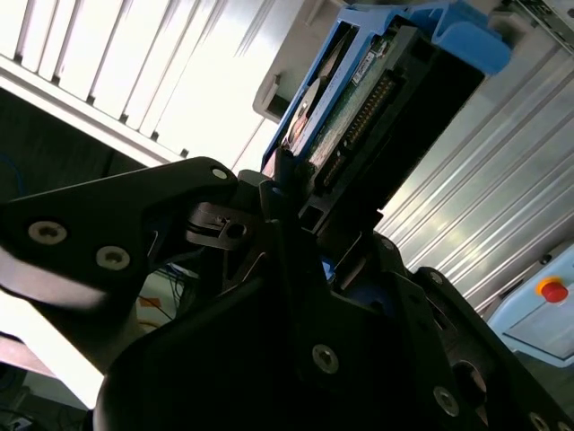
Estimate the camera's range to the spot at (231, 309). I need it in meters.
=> 0.075 meters
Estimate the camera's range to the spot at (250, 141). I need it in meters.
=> 0.430 meters
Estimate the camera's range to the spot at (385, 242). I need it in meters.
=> 0.128 meters
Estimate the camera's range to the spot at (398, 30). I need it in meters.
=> 0.112 meters
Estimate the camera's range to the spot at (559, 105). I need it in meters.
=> 0.407 meters
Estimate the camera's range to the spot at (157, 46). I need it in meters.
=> 0.374 meters
